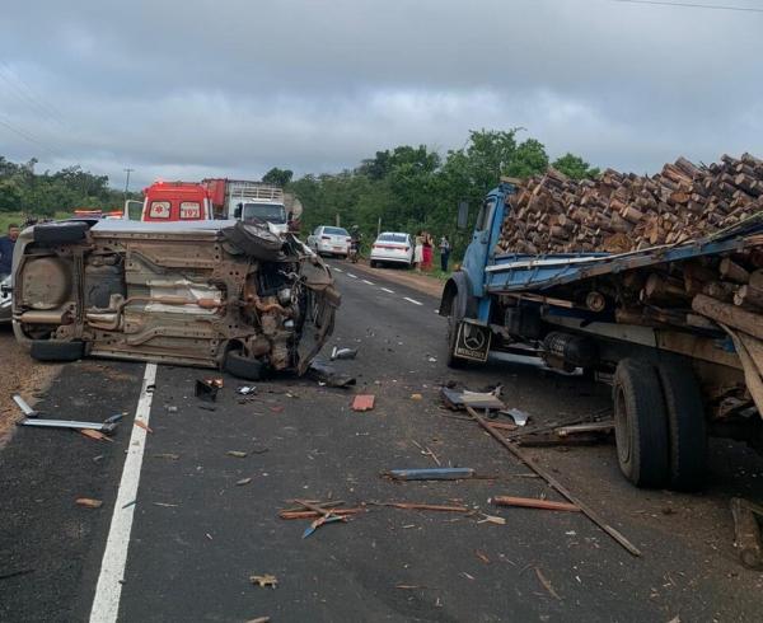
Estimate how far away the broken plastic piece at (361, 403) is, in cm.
799.6
